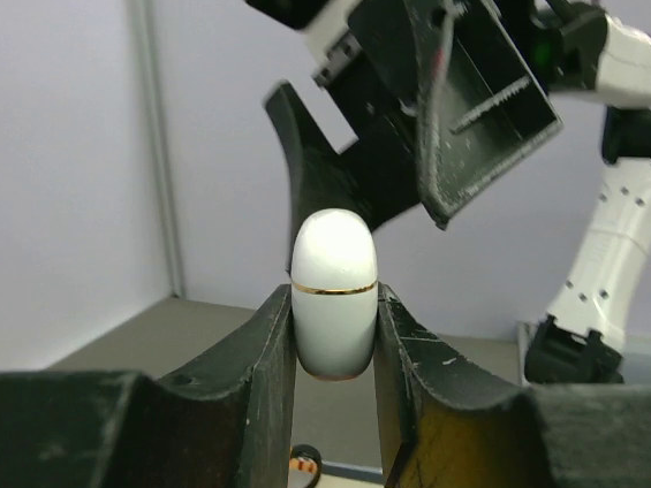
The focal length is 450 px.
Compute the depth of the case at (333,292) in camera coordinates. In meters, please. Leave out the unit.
0.123
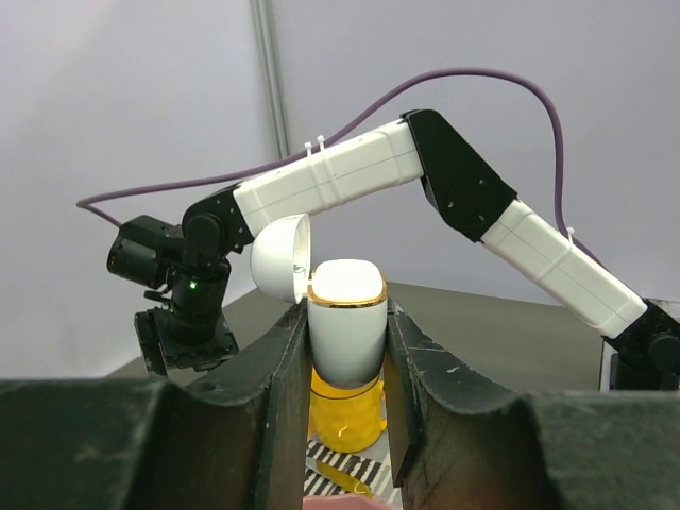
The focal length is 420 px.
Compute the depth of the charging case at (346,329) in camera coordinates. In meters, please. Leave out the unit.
0.116
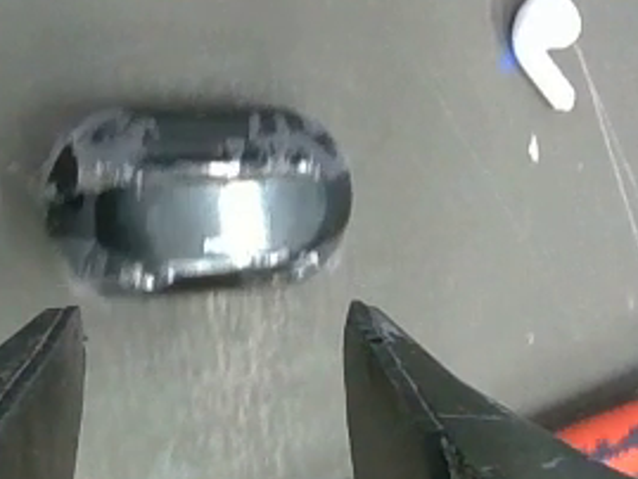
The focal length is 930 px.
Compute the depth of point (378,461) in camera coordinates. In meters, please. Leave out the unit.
0.119
